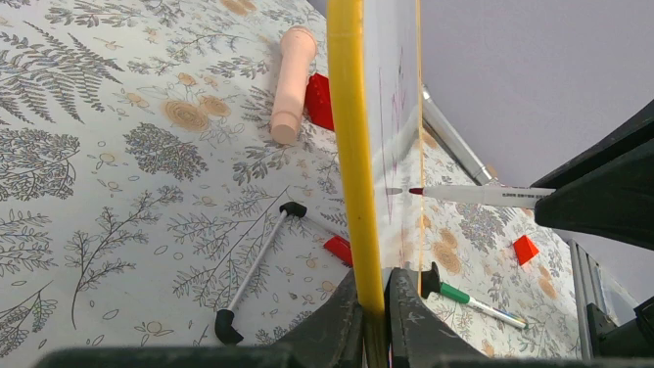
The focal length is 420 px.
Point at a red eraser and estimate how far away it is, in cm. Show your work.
Position in the image: (317, 93)
Edge pixels: (314, 73), (320, 125)
Span in pixels = √((320 − 314)² + (125 − 73)²) = 52 px
True span ≈ 6.7 cm
Distance from the camera = focal length × true span / span in pixels = 420 × 6.7 / 52 = 54.1 cm
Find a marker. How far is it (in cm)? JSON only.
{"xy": [519, 197], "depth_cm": 20.1}
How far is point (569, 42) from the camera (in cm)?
71.4
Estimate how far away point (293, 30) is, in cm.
55.1
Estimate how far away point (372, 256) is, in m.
0.098
